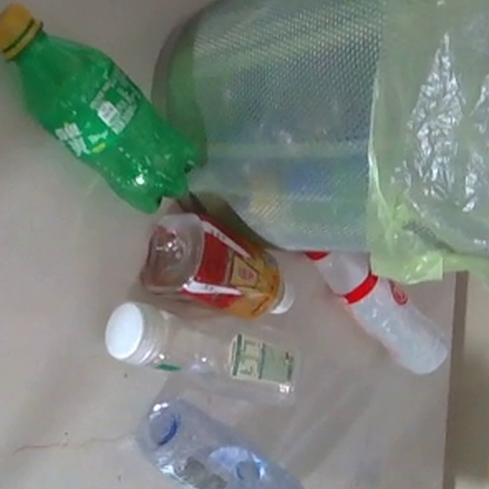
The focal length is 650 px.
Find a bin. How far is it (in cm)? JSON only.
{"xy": [287, 116], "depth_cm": 40.6}
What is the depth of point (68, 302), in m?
0.432
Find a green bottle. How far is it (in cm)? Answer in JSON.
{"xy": [96, 125], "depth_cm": 39.5}
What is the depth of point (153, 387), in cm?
47.5
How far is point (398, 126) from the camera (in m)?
0.327
